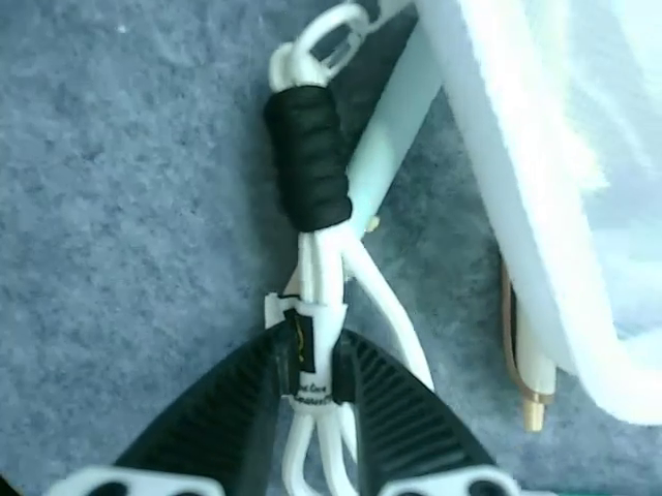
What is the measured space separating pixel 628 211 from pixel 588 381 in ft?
0.178

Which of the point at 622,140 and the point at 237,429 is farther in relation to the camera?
the point at 622,140

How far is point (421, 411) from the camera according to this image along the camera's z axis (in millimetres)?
93

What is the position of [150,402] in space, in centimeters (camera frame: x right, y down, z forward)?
(-5.7, 4.6, 13.9)

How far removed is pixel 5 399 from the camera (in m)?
0.139

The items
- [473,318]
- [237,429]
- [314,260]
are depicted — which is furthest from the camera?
[473,318]

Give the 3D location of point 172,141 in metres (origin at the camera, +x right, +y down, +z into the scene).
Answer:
(-0.044, -0.028, 0.120)

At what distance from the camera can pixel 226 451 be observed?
83mm

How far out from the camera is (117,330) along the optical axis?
0.134 metres

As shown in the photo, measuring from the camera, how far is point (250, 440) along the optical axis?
0.086 meters

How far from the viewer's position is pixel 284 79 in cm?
10.6

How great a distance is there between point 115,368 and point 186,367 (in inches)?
0.82

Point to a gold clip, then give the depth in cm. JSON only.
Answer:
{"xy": [508, 329], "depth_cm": 12.7}

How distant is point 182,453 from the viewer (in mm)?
81

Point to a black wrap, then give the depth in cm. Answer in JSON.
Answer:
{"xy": [308, 155], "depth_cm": 10.1}

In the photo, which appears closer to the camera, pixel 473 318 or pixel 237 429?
pixel 237 429

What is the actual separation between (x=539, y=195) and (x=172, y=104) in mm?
89

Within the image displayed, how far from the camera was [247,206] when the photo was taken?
12.5 cm
